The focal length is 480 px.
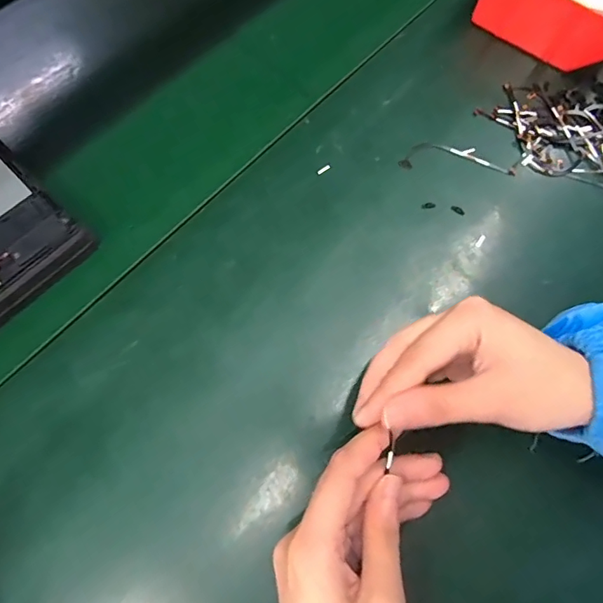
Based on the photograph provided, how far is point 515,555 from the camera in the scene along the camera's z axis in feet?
1.27

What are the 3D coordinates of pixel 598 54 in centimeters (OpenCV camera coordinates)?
(23.8, -19.8, 35.4)

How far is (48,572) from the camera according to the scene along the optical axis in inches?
11.45

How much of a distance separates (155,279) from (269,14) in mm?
252

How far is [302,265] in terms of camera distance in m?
0.34

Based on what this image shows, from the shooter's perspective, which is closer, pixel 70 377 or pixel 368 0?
pixel 70 377

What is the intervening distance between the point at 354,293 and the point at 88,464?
0.20 metres

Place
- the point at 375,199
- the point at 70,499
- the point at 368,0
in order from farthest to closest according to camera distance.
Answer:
the point at 368,0, the point at 375,199, the point at 70,499

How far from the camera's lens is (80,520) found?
29.7cm

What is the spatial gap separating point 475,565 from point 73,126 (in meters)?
0.47

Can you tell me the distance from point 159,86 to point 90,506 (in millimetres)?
322

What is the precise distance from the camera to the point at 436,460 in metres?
0.26

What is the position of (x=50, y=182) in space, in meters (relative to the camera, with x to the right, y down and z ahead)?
(-0.192, -0.094, 0.364)

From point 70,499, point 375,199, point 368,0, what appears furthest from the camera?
point 368,0

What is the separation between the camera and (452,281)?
33.7 centimetres

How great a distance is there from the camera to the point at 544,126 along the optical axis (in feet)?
1.22

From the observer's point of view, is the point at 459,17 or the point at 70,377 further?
the point at 459,17

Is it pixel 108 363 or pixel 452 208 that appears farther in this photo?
pixel 452 208

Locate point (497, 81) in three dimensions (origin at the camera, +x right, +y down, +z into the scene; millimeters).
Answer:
(171, -192, 390)

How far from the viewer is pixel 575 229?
0.35 m

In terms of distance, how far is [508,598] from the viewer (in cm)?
38.1

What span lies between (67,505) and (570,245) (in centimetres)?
37.0

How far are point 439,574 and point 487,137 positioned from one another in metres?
0.34
